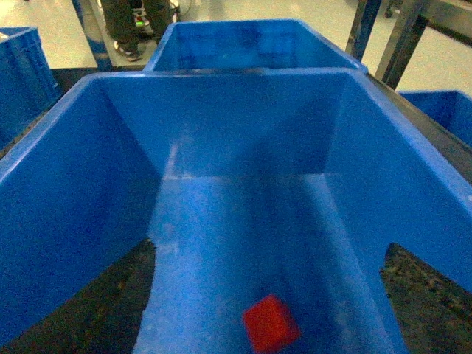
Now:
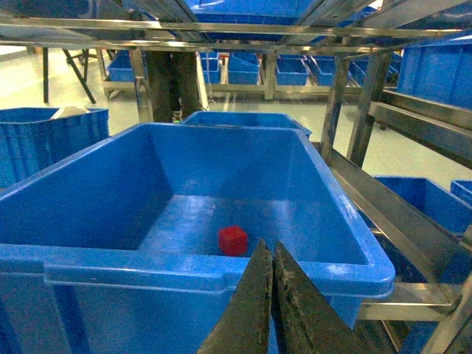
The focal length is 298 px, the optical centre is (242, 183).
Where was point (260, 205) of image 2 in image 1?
[291, 184]
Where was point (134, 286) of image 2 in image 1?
out of view
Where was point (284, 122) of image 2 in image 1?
[299, 35]
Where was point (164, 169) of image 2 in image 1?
[142, 144]
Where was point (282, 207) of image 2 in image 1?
[322, 186]
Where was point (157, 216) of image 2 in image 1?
[145, 227]
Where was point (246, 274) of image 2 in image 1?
on the gripper
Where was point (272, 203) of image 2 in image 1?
[307, 180]
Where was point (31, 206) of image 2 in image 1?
out of view
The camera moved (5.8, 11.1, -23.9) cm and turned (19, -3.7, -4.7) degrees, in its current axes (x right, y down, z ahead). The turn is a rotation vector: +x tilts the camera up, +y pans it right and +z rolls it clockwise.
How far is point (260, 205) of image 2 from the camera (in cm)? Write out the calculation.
Same point in image 1: (291, 184)
Lens distortion: small
Without the rotation = (291, 184) rotated by (-19, 3.7, 4.7) degrees = (310, 293)
Parallax in y = 293 − 205 = 88 px
Pixels from centre = 293 − 183 = 110 px
Depth = (focal length × move down − pixels from centre × move ahead) ÷ parallax = (298 × 11.1 − 110 × (-23.9)) ÷ 88 = (3307.8 − (-2629)) ÷ 88 = 5936.8 ÷ 88 = 67.5 cm
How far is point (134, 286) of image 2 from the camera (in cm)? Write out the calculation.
Same point in image 1: out of view, so can't triangulate
Depth by eye ≈ 19.3 cm
